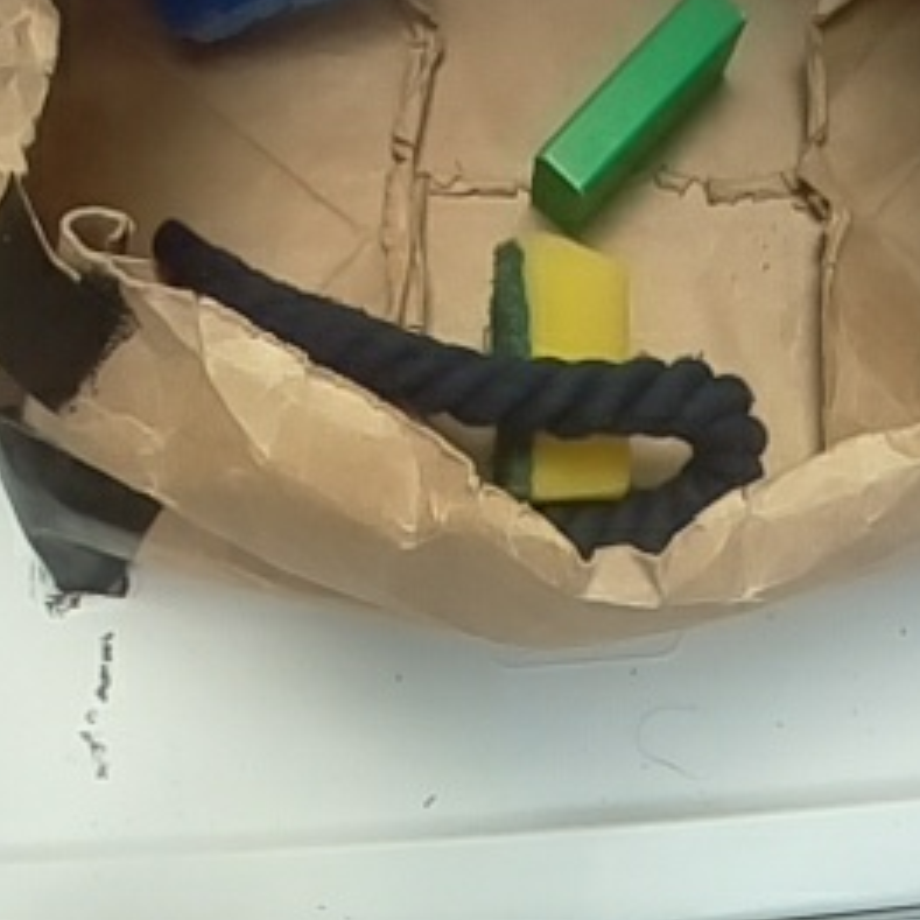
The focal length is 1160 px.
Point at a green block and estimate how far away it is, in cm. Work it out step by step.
Location: (645, 103)
Opposite edges: (543, 210), (733, 5)
Apparent size = √((733 − 543)² + (210 − 5)²) = 280 px
Physical size ≈ 6.5 cm
Depth = focal length × physical size ÷ apparent size = 1160 × 6.5 ÷ 280 = 26.9 cm
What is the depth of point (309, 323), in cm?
26.0
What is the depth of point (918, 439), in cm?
16.6
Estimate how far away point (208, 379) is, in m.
0.167
